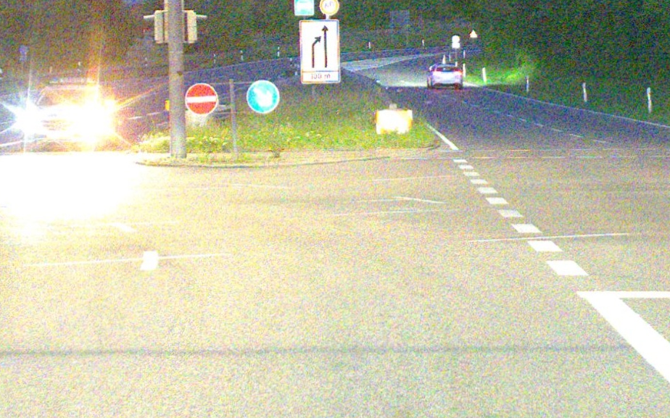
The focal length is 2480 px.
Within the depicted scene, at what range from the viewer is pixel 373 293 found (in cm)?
1838

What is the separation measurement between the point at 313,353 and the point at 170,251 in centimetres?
897

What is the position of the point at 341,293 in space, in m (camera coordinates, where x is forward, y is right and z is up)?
(18.39, 0.05, -0.62)

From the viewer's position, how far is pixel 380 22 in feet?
257

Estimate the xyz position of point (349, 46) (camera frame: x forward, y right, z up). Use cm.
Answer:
(7864, 44, 513)

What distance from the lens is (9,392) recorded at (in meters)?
12.6

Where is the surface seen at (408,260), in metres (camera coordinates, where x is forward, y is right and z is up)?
(22.07, 0.65, -0.46)

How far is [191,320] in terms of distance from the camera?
16393 mm

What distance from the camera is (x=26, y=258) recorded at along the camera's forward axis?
22427mm

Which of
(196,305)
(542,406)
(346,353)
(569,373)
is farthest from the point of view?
(196,305)

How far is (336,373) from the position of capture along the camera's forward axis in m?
13.4

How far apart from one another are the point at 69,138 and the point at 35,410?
43.8 metres

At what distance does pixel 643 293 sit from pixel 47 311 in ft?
14.7

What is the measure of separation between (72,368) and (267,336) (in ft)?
6.62

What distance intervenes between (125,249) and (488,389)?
1117 centimetres

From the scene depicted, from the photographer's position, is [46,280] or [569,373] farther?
[46,280]

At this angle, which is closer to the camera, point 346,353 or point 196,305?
point 346,353

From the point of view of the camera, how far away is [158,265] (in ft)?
70.6

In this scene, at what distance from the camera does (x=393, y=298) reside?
714 inches

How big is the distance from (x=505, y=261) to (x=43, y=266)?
4.04 meters

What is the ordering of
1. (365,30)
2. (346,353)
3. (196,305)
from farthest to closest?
1. (365,30)
2. (196,305)
3. (346,353)

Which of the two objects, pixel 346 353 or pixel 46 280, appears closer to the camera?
pixel 346 353

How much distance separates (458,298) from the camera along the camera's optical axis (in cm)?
1811
